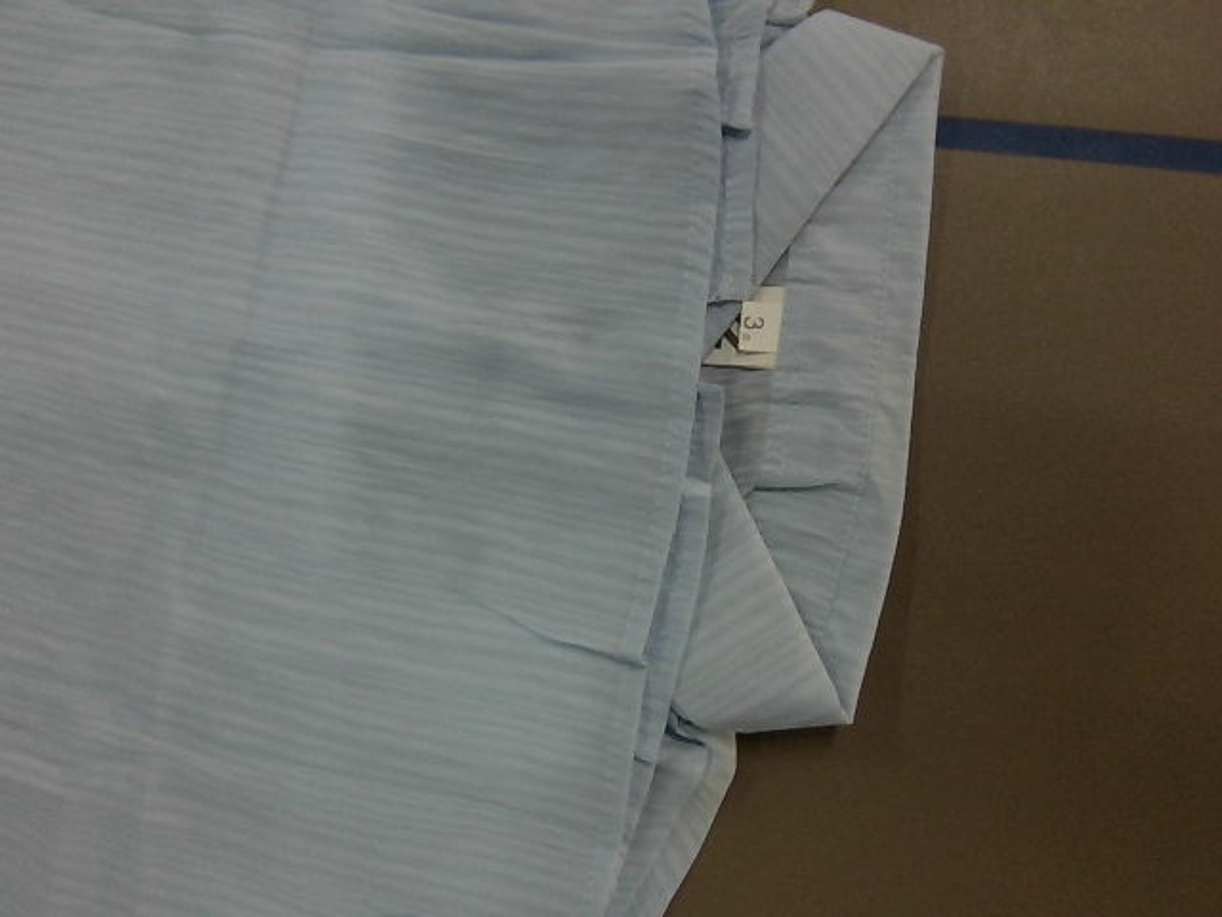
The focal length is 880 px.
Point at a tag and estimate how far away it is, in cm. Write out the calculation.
Location: (749, 344)
Endpoints: (739, 367), (747, 300)
Apparent size = √((747 - 739)² + (367 - 300)²) = 67 px
Real size ≈ 2.0 cm
Depth = focal length · real size / apparent size = 880 · 2.0 / 67 = 26.3 cm
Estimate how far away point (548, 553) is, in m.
0.273
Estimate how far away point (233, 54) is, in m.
0.301
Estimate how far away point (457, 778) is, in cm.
27.0
